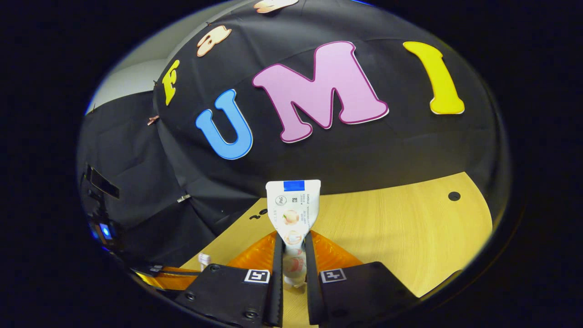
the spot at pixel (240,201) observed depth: 34 in
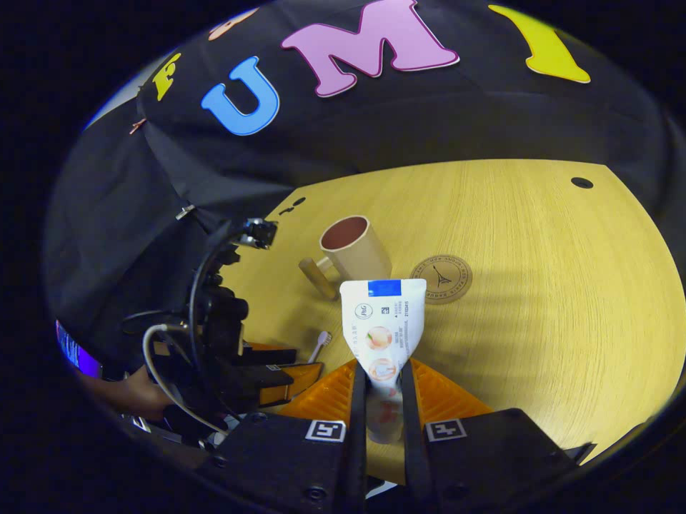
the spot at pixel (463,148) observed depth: 19 in
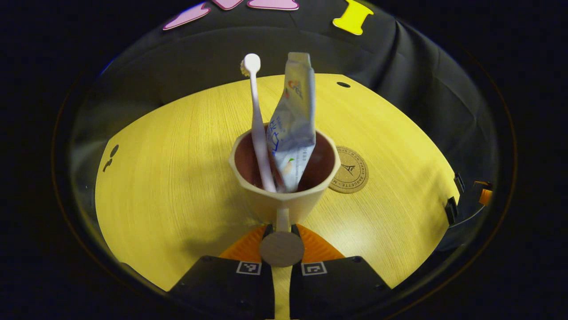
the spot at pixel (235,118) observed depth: 10 in
